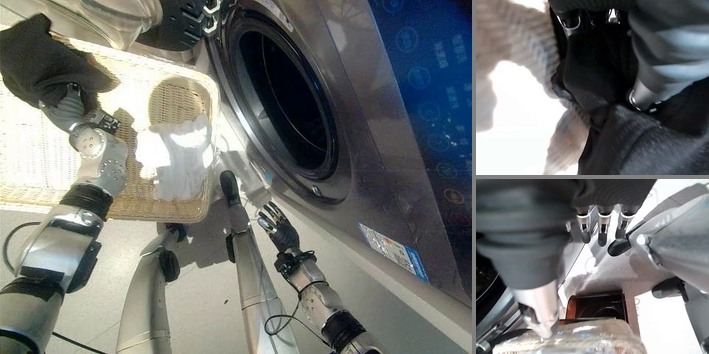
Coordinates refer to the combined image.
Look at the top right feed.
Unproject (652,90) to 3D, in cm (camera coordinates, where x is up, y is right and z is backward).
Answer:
(-0.1, 3.1, -7.0)

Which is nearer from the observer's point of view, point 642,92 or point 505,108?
point 642,92

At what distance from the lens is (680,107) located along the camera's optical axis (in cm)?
7.6

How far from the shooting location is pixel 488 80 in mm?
128

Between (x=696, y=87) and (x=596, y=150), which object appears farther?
(x=596, y=150)

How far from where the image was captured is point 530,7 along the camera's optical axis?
0.472ft

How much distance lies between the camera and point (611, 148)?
0.266 ft

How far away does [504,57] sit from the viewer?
0.439 feet

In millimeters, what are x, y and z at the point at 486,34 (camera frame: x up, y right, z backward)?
(44, -88, -126)

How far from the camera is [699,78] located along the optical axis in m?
0.059

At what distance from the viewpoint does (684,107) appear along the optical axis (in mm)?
75

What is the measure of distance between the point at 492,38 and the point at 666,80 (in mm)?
142

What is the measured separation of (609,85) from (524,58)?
3.66 inches

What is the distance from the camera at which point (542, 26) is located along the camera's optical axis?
149 mm

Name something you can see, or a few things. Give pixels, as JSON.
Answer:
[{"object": "grey ribbed cuff", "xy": [517, 63]}]

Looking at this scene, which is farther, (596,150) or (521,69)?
(521,69)
